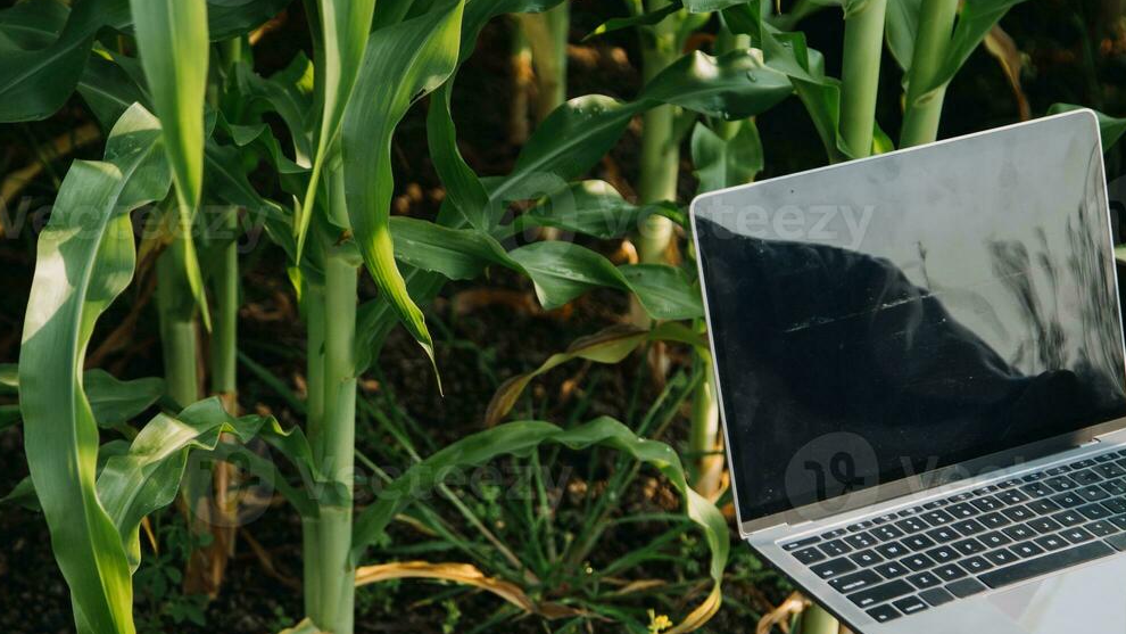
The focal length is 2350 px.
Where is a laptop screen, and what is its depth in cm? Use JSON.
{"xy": [913, 311], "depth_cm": 151.3}
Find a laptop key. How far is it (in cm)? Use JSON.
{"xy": [1045, 566], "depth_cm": 147.9}
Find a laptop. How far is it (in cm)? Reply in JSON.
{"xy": [971, 421], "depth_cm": 154.4}
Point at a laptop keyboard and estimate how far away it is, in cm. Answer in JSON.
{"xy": [1009, 532], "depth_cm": 150.4}
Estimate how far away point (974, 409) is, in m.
1.543
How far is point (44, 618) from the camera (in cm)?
184.4
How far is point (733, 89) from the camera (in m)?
1.568
